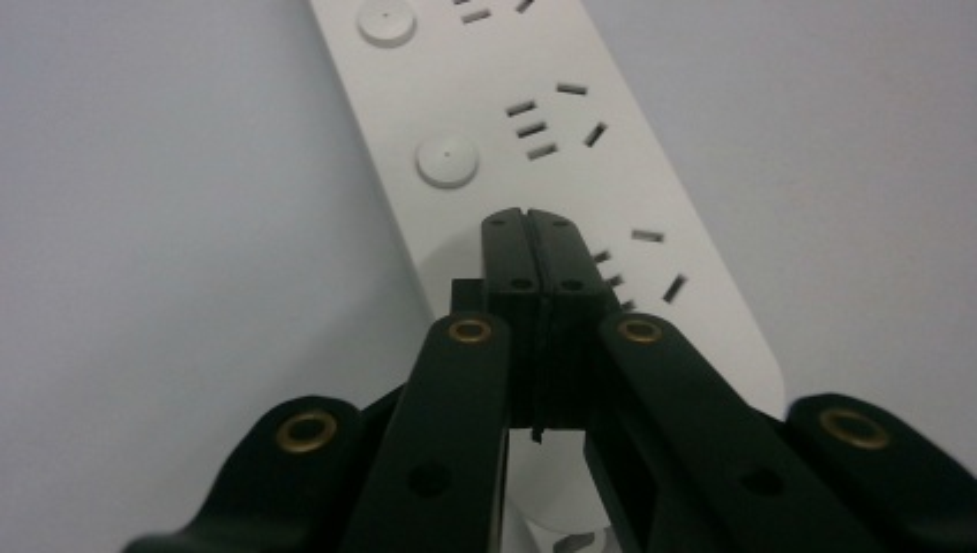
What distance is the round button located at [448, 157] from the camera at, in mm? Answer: 117mm
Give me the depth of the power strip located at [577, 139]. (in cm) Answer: 12cm
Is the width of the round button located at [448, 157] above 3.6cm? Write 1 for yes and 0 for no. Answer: 0
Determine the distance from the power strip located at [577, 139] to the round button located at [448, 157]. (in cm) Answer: 3cm
